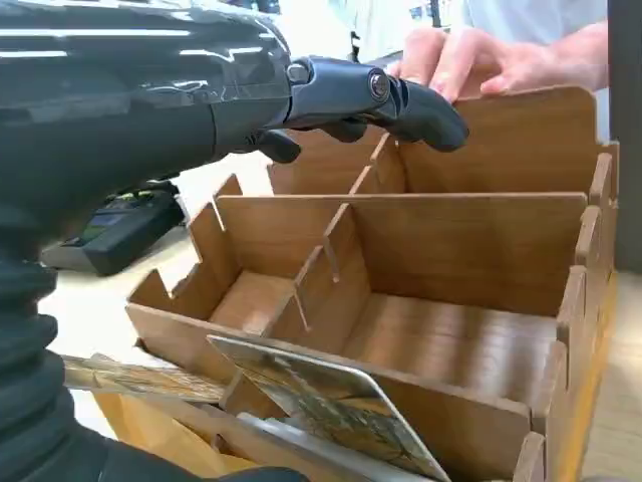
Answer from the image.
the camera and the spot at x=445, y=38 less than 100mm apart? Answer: no
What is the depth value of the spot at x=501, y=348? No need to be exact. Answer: Its depth is about 163mm.
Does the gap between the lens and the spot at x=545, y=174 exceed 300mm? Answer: no
